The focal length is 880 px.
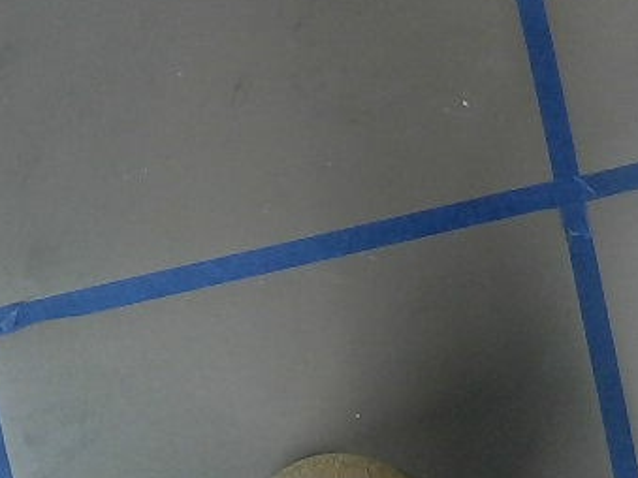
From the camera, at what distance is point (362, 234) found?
335 mm

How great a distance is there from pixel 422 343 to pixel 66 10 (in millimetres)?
184

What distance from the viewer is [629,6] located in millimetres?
338

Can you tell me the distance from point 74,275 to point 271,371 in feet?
0.276

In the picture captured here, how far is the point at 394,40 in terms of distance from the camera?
1.093 feet

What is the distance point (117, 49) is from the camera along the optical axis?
327 mm

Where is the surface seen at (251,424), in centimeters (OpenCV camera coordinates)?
(-2.6, 7.2, 33.5)

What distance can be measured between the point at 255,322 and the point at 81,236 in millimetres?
74

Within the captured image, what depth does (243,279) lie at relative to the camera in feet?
1.093

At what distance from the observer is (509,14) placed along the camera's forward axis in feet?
1.100

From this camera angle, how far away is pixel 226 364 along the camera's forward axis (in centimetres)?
33.4

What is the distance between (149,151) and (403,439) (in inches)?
5.81

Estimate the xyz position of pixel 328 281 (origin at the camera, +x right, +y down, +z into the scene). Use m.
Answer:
(0.004, 0.016, 0.335)

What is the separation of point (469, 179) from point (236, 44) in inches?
4.01

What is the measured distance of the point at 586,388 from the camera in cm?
34.2

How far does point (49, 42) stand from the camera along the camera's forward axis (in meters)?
0.326

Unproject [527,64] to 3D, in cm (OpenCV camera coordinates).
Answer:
(7.8, -6.5, 33.6)

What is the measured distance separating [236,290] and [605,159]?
149 millimetres
